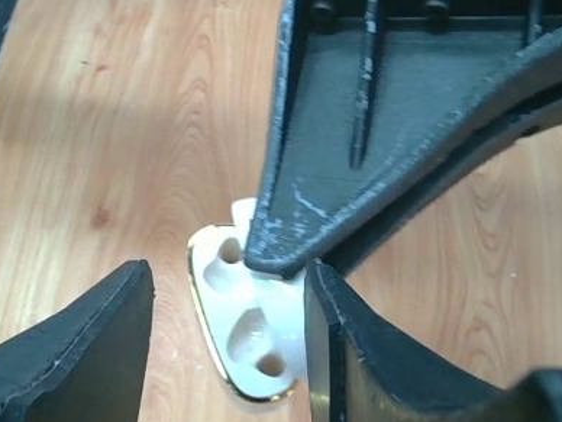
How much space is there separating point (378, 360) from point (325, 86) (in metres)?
0.098

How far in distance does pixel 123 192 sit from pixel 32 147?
8.3 cm

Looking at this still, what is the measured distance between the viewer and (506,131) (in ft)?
0.546

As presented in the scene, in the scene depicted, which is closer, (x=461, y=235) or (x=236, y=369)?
(x=236, y=369)

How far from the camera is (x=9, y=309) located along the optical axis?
0.403 metres

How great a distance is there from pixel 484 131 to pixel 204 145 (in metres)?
0.311

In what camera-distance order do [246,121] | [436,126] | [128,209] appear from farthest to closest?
[246,121], [128,209], [436,126]

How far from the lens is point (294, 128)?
0.166m

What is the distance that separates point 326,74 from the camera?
0.552 ft

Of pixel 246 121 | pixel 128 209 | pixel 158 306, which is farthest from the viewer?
pixel 246 121

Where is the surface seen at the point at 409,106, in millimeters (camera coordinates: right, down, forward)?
(32, -26, 159)

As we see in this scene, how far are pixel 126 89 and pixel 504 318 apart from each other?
1.041 ft

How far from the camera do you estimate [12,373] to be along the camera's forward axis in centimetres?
8.0

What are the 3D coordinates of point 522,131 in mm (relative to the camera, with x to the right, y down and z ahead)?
(65, -22, 171)

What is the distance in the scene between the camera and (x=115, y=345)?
10.6 centimetres

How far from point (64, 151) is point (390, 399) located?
16.81 inches

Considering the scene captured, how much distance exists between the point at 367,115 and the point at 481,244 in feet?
0.953

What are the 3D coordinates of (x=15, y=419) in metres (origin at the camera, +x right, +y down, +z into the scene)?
(-0.028, 0.022, 0.063)

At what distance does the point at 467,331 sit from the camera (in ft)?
1.310

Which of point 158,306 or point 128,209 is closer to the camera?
point 158,306

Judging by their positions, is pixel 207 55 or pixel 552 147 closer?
pixel 552 147

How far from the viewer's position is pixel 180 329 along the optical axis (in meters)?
0.398

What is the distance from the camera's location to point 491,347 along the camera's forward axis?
0.395m
